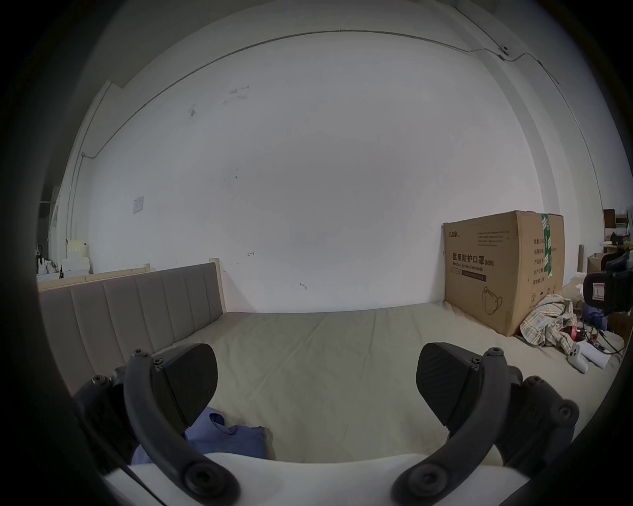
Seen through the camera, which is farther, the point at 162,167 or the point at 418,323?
the point at 162,167

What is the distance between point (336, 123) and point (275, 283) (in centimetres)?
114.7

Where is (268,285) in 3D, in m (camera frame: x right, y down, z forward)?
(-0.312, 0.203, 1.166)

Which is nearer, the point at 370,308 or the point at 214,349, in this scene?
the point at 214,349

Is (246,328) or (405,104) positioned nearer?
(246,328)

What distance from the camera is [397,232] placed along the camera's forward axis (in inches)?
41.78

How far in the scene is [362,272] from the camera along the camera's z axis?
109.7cm

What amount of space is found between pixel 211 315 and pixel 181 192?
101.8 centimetres

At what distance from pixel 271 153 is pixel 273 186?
0.806 feet

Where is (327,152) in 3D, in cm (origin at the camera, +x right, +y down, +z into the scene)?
(6.9, -64.8, 108.1)

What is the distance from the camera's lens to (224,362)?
56.6 cm

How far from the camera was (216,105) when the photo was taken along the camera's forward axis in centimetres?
115.9

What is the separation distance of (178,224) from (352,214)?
1.326 metres

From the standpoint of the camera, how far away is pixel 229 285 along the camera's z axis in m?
1.198

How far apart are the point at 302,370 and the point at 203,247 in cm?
111.7

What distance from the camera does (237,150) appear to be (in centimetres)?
115.1

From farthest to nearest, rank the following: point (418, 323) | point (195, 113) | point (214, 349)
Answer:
point (195, 113)
point (418, 323)
point (214, 349)

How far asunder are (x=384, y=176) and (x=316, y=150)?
18.12 inches

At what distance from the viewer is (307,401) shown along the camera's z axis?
388mm

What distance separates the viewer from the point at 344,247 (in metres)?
1.102

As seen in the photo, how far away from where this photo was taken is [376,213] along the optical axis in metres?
1.070

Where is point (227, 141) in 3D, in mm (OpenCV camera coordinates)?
(-685, -859, 1157)

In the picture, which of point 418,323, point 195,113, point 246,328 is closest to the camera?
point 418,323
